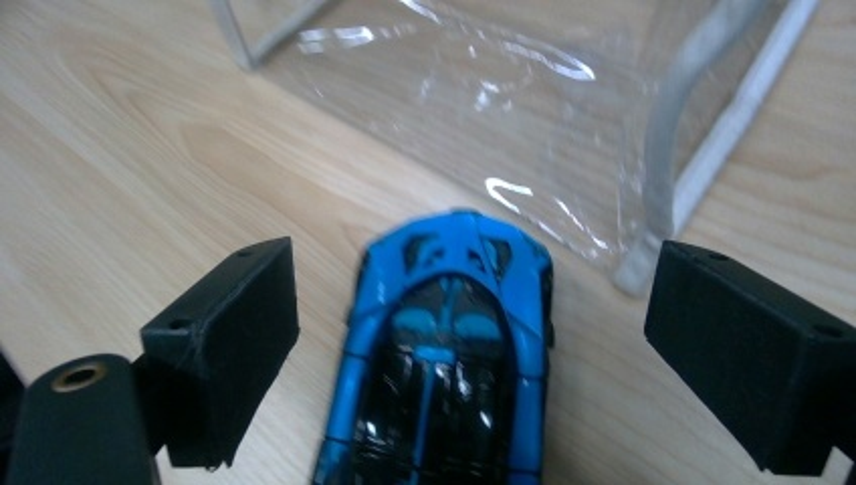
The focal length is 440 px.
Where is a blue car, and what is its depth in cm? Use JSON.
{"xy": [435, 421], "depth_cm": 12.1}
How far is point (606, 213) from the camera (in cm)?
17.7
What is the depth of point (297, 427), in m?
0.151
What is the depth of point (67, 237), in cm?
21.3
